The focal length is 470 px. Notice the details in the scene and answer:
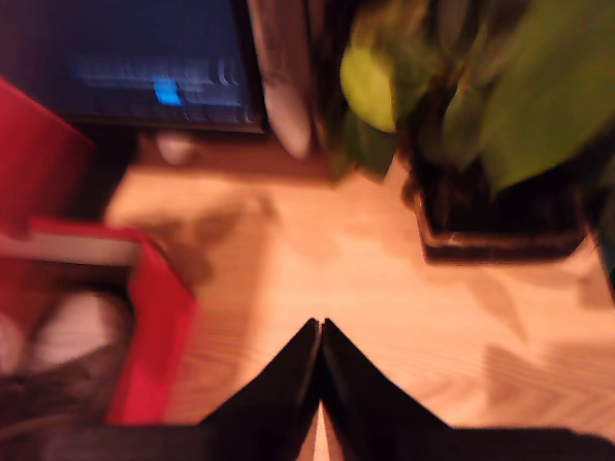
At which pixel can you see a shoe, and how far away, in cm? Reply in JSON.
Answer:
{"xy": [70, 335], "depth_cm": 28.3}

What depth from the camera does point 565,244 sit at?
14.21 inches

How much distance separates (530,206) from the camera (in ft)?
1.324

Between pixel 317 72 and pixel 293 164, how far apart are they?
98 millimetres

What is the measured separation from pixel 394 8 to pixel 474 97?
0.069m

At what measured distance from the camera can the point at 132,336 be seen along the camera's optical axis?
0.284 meters

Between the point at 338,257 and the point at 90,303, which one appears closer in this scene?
the point at 90,303

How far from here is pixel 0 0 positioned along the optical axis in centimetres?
29.6

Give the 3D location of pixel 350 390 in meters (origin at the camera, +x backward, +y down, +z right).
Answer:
(-0.090, 0.031, 0.008)

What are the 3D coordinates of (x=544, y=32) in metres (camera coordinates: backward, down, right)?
(-0.218, -0.092, 0.110)

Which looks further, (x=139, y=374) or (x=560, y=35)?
(x=139, y=374)

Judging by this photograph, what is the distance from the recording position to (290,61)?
417 mm

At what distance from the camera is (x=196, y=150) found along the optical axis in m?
0.503

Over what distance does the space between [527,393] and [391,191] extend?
206 mm

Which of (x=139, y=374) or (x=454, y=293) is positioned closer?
(x=139, y=374)

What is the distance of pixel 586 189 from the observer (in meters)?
0.368

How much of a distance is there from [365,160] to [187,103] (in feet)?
0.433

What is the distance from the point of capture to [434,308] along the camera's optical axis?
1.242 ft
